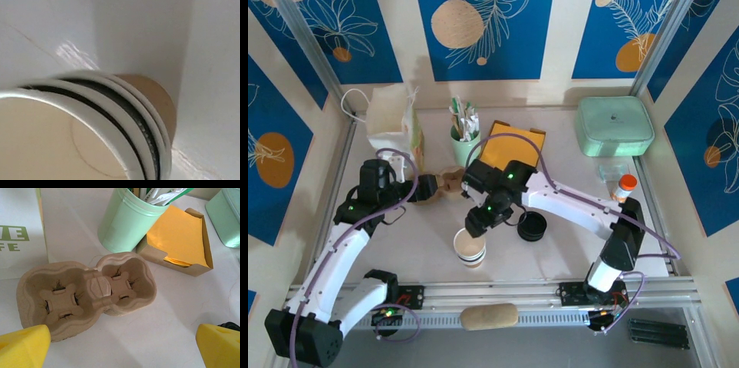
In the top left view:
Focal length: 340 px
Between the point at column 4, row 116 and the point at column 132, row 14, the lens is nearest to the point at column 4, row 116.
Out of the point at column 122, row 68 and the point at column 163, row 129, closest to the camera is the point at column 163, row 129.
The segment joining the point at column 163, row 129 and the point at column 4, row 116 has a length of 7.2 centimetres.
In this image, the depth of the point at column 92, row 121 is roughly 10.9 centimetres.
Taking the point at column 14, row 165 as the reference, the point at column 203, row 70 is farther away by 7.1 centimetres.
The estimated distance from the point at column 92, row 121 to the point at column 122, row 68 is 15.3 centimetres.
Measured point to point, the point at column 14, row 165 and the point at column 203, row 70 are 14.2 centimetres apart.
